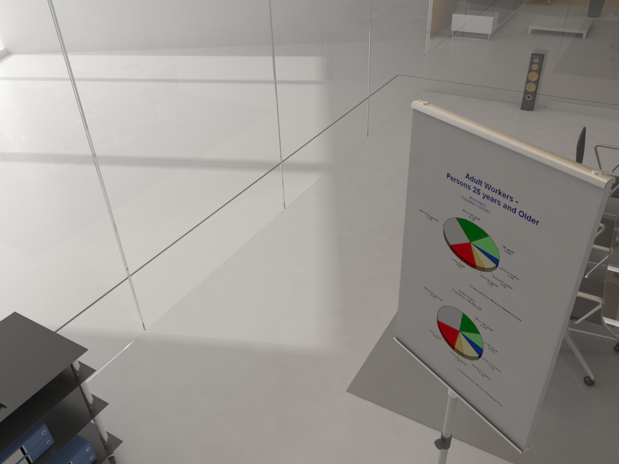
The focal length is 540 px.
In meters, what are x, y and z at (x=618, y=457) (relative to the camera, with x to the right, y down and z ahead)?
(1.68, 1.23, 2.92)

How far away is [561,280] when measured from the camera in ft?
4.78

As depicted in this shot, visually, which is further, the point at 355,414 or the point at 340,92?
the point at 340,92

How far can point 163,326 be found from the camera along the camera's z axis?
12.8 feet

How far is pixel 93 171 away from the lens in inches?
122

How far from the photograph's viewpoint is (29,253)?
9.44 feet

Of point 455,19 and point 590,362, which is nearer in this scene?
point 590,362

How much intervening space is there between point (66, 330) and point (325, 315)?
68.2 inches

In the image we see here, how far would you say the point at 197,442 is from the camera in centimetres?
310

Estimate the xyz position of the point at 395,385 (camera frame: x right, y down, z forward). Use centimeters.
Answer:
(54, 97, 338)

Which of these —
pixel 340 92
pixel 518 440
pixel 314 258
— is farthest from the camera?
pixel 340 92

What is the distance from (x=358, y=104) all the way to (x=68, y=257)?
3868 millimetres

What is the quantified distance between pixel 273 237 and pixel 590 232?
3.62 m

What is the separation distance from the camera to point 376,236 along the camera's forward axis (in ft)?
15.6

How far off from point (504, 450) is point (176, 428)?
188 cm

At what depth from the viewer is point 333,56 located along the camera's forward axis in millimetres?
5255

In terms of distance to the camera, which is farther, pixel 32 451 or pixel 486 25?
pixel 486 25

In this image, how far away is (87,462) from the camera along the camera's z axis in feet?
9.26

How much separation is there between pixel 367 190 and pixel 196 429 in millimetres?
3042

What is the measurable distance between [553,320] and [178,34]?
285 centimetres

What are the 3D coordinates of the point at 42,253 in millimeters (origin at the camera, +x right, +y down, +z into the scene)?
(-1469, 118, 2951)

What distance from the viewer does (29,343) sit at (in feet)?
8.57

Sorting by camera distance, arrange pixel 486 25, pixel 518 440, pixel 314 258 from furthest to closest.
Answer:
pixel 486 25
pixel 314 258
pixel 518 440
